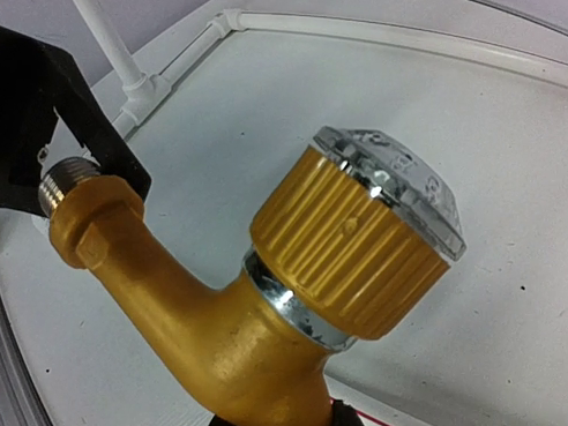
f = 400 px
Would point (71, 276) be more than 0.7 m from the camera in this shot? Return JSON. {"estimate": false}
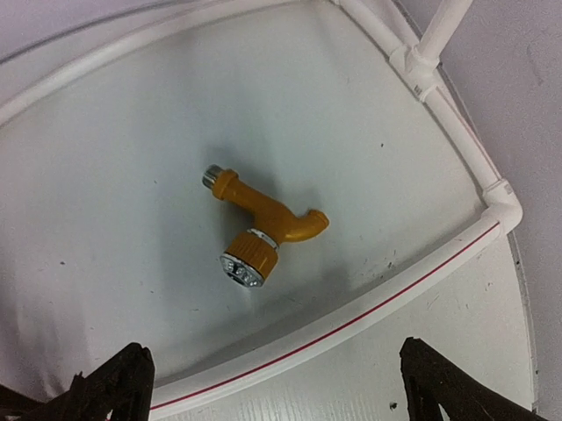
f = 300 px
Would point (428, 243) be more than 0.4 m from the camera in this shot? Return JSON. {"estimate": false}
